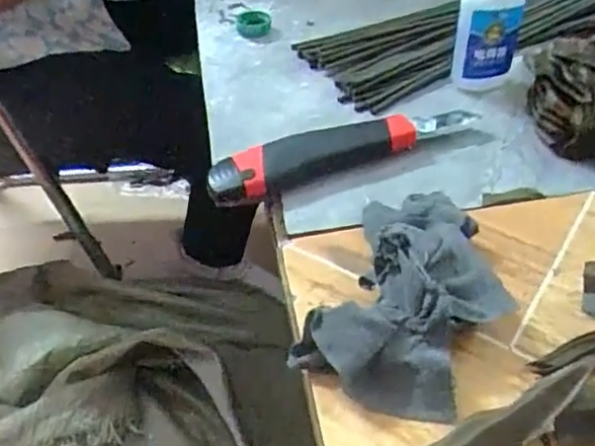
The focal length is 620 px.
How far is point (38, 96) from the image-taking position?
0.814 metres

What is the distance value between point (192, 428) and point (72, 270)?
1.193ft

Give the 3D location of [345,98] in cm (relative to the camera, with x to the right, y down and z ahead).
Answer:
(3.6, -9.4, 46.2)

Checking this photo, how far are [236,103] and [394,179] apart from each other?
5.83 inches

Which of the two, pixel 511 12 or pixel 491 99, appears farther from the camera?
pixel 491 99

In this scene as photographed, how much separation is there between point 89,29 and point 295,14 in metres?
0.372

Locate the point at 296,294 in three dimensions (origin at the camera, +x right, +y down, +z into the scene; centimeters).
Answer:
(-0.1, 3.9, 33.6)

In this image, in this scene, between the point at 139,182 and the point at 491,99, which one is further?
the point at 139,182

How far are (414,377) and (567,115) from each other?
0.215m

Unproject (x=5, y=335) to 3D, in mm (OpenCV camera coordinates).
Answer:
(-408, 158, 862)

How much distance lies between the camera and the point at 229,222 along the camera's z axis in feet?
3.458

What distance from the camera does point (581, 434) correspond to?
0.261 m

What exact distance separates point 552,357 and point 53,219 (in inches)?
49.42

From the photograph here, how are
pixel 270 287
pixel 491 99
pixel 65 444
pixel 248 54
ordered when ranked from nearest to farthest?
1. pixel 491 99
2. pixel 248 54
3. pixel 65 444
4. pixel 270 287

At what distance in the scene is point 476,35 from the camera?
17.03 inches

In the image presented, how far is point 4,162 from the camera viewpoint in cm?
82.0

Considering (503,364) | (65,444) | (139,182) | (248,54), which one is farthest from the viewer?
(139,182)

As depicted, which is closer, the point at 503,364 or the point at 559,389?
the point at 559,389

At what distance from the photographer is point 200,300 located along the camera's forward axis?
94.0 centimetres

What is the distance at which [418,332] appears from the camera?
28.7 cm

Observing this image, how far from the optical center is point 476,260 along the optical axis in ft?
1.033

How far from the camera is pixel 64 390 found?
2.573 ft

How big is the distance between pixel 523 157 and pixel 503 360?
0.166m
